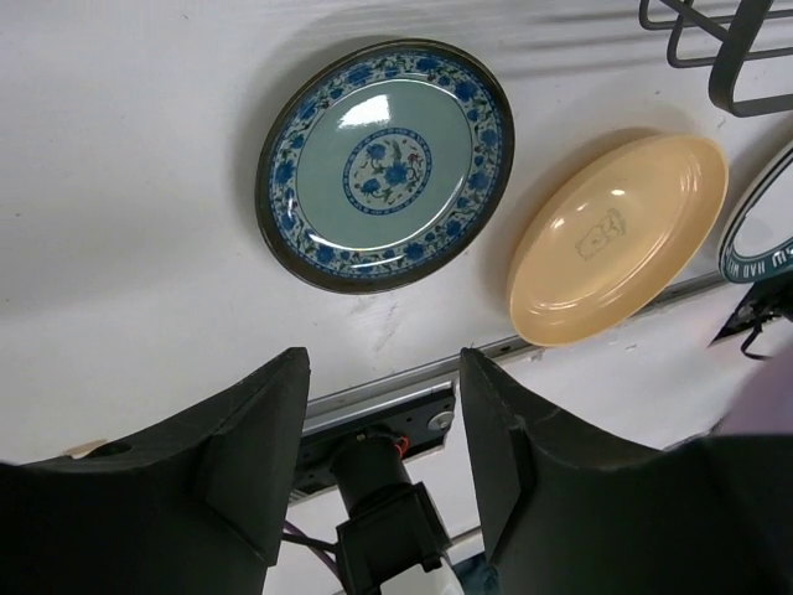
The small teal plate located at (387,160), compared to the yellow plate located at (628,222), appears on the left side in the image.
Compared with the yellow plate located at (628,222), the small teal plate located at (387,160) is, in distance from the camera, closer.
